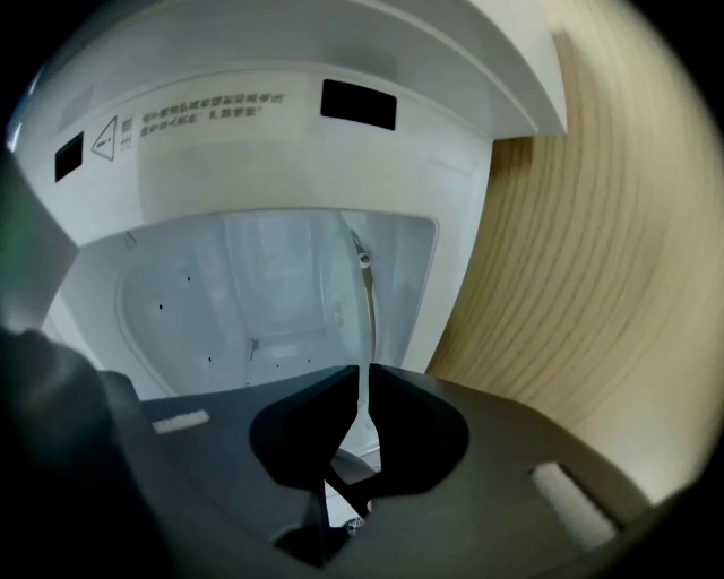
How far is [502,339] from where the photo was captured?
0.078m

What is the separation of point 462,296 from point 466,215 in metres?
0.058

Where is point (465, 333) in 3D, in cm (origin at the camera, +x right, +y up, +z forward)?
(6.9, -3.1, 10.3)

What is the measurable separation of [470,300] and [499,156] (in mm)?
85

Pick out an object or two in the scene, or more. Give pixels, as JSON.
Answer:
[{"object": "clear glass turntable plate", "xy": [364, 296]}]

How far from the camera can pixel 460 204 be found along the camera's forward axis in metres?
0.060

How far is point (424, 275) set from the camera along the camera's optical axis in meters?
0.071

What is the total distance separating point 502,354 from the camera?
7.8 cm

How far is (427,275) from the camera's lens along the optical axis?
7.1 centimetres

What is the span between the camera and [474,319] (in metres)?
0.096

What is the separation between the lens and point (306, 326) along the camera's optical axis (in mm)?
378

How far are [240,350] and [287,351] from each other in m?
0.100

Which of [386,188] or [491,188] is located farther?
[491,188]

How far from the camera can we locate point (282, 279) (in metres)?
0.310

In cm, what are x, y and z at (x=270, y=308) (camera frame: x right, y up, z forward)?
(-19.0, -4.4, 32.7)

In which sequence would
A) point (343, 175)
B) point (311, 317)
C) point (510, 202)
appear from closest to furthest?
point (343, 175)
point (510, 202)
point (311, 317)

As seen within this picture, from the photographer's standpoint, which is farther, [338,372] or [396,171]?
[338,372]

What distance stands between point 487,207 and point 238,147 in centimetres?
11.2
